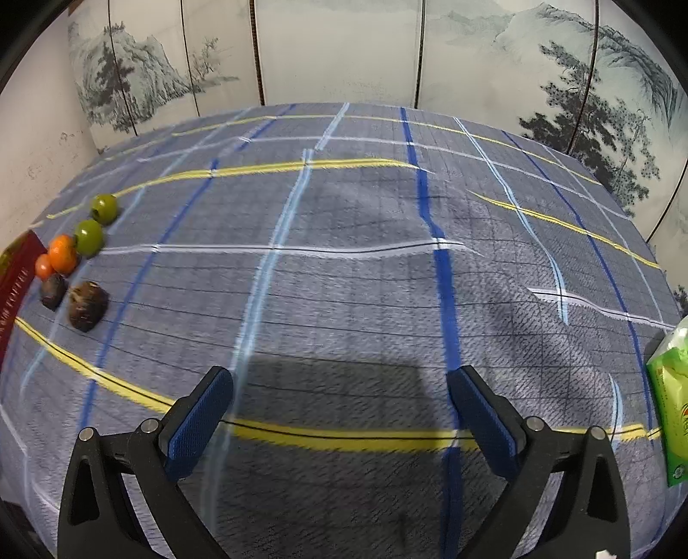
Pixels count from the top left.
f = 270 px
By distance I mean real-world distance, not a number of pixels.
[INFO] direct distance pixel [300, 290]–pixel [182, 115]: 1.337 metres
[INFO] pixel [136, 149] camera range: 0.374 metres
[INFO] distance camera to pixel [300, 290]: 0.145 metres
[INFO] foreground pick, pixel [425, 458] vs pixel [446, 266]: pixel [425, 458]
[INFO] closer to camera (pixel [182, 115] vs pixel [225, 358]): pixel [225, 358]
